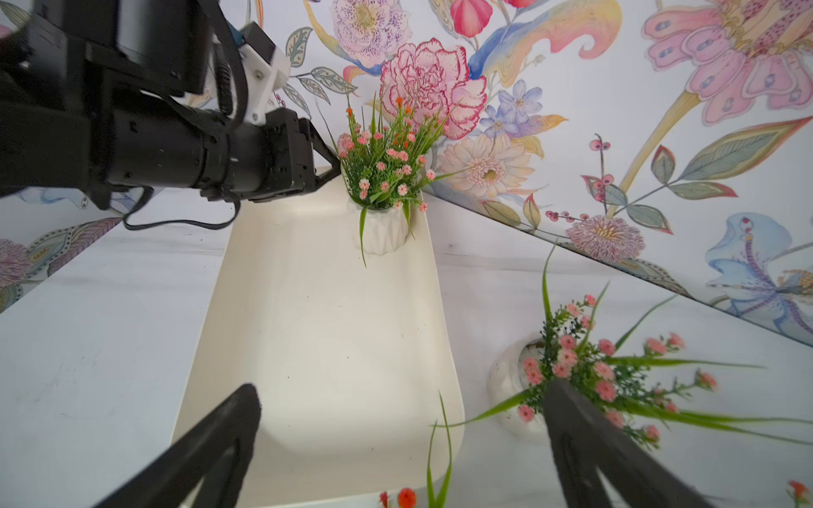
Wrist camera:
If the corner pot at [380, 229] were picked up and set down at the side pot at [510, 382], it would have traveled across the image to the right.
Looking at the image, the side pot at [510, 382] is positioned relative to the corner pot at [380, 229] in this vertical direction: down.
